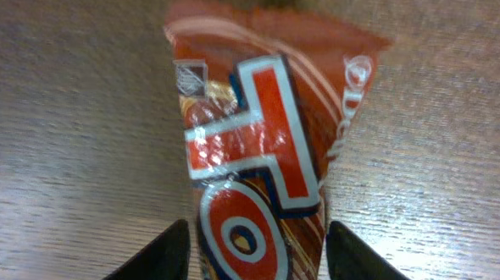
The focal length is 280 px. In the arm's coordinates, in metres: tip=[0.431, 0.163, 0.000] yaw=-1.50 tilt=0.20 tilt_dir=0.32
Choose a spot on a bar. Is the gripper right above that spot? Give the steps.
Bar: pixel (252, 144)
Where the gripper would land: (256, 235)
Error right in the picture ≈ 0.000 m
Error up in the picture ≈ 0.037 m
Picture right, in the arm's axes = (cos(yaw), sin(yaw)) = (cos(-1.50), sin(-1.50)) = (0.071, -0.997)
Picture up, in the arm's axes = (-sin(yaw), cos(yaw)) = (0.997, 0.071)
Move = error right × picture right + error up × picture up = 0.000 × (0.071, -0.997) + 0.037 × (0.997, 0.071) = (0.037, 0.003) m
New position = tip + move = (0.431, 0.163) + (0.037, 0.003) = (0.468, 0.166) m
Length of the move = √(0.037² + 0.003²) = 0.037 m
Lined up (within 0.02 m)? 0.037 ≥ 0.02, so no
